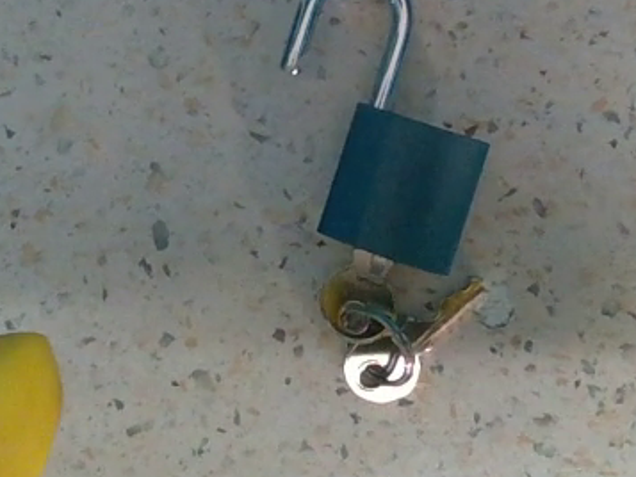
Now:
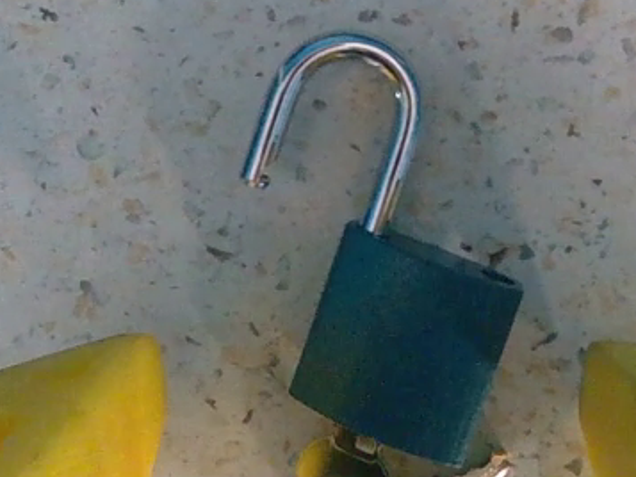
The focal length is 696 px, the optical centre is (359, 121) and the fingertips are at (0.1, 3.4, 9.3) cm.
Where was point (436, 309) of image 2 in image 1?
[428, 160]
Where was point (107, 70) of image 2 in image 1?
[172, 0]
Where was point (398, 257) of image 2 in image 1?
[398, 122]
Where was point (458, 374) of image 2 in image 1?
[446, 206]
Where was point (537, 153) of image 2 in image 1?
[498, 53]
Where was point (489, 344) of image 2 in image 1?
[468, 184]
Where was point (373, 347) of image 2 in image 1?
[382, 190]
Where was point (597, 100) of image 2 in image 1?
[541, 12]
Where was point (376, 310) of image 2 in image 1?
[384, 163]
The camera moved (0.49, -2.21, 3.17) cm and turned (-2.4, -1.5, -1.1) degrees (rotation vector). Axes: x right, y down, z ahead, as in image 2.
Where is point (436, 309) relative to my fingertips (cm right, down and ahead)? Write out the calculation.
Match in image 1: (428, 160)
Lens distortion: small
Without the rotation = (428, 160) rotated by (2.4, 1.5, 1.1) degrees = (446, 132)
Disparity in y = 132 - 309 = -177 px
Pixels from centre = 132 - 121 = 11 px
Depth = (focal length × move down - pixels from centre × move ahead) / disparity = (696 × (-2.21) - 11 × 3.17) / (-177) = (-1538.16 - 34.87) / (-177) = -1573.03 / (-177) = 8.9 cm
Right of the camera = (x - centre x) × depth / focal length = (436 - 359) × 8.9 / 696 = 1.0 cm
Down from the camera = (y - centre y) × depth / focal length = (309 - 121) × 8.9 / 696 = 2.4 cm
From the fingertips = (right, down, depth) - fingertips = (1.0, 2.4, 8.9) - (0.1, 3.4, 9.3) = (0.9, -1.0, -0.4) cm
Would the fingertips close on that exact spot? maybe
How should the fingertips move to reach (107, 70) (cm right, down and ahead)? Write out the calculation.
Match in image 1: (172, 0)
Lens distortion: small
Without the rotation = (172, 0) rotated by (2.4, 1.5, 1.1) degrees = (193, -33)
Disparity in y = -33 - 70 = -103 px
Pixels from centre = -33 - 121 = -154 px
Depth = (focal length × move down - pixels from centre × move ahead) / disparity = (696 × (-2.21) - (-154) × 3.17) / (-103) = (-1538.16 - (-488.18)) / (-103) = -1049.98 / (-103) = 10.2 cm
Right of the camera = (x - centre x) × depth / focal length = (107 - 359) × 10.2 / 696 = -3.7 cm
Down from the camera = (y - centre y) × depth / focal length = (70 - 121) × 10.2 / 696 = -0.7 cm
From the fingertips = (right, down, depth) - fingertips = (-3.7, -0.7, 10.2) - (0.1, 3.4, 9.3) = (-3.8, -4.1, 0.9) cm
Would the fingertips close on that exact spot? no
